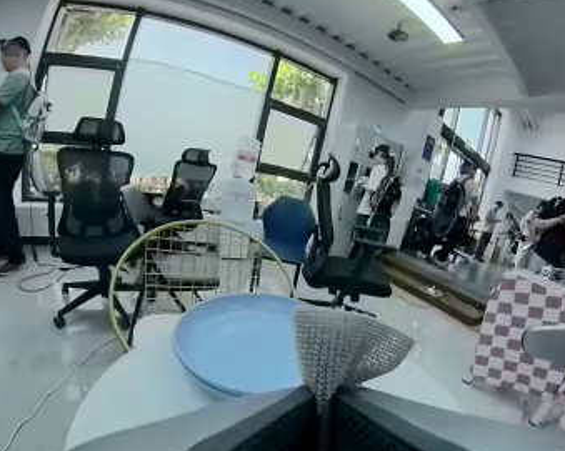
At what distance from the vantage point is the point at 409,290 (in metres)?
2.63

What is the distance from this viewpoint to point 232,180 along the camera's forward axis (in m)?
2.57

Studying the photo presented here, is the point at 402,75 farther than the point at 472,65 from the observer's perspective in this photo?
Yes

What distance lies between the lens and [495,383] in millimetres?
969

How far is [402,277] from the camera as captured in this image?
2.84m

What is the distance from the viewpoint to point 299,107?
3285 millimetres

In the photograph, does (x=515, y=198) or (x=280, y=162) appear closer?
(x=280, y=162)

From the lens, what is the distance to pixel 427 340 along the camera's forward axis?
1636mm

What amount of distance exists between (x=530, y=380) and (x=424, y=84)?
3777mm

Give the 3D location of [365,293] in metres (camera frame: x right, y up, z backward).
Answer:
(0.491, -0.402, -1.393)

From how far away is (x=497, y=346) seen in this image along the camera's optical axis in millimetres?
1012

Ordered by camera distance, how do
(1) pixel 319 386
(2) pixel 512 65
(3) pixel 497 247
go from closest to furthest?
(1) pixel 319 386 < (2) pixel 512 65 < (3) pixel 497 247

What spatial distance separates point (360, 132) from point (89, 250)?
289.7cm

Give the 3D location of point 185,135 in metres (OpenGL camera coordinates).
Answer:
(-1.096, 1.025, -2.784)

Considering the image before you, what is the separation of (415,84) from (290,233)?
10.162 ft

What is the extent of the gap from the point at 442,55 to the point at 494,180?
14.921 ft

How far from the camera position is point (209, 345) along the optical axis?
13.43 inches

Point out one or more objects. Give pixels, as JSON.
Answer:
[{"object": "cloth", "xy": [349, 348]}]
